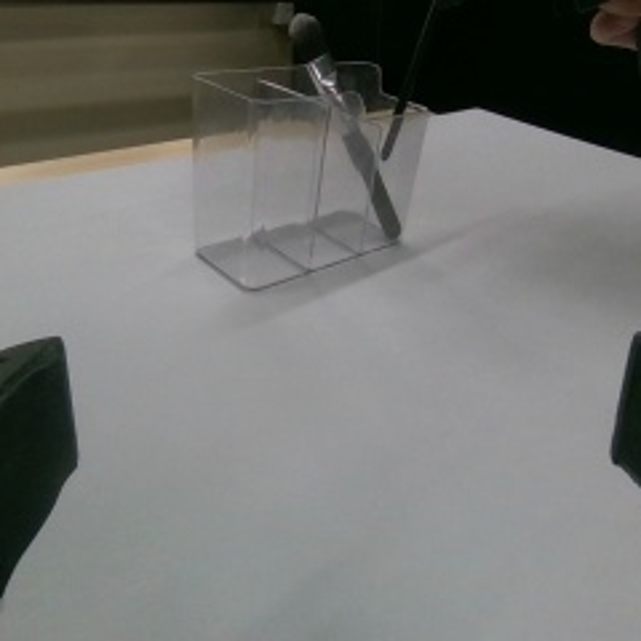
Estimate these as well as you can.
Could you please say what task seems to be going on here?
Putting brushes into an organizer
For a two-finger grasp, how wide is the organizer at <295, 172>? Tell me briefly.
Approximately 13.1 cm.
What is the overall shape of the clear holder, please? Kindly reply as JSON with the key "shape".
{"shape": "rectangular box"}
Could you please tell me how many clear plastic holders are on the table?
Just one
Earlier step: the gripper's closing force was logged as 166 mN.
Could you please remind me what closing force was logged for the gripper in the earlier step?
The gripper's closing force was logged as 166 mN.
